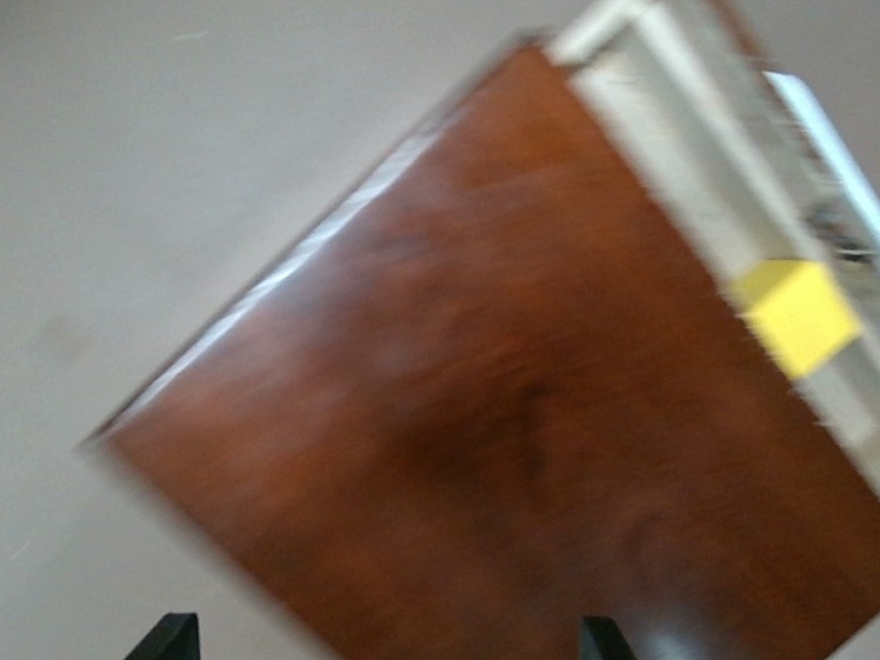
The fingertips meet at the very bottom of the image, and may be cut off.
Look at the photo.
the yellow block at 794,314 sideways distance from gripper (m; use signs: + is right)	0.207
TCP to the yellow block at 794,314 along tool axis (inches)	7.6
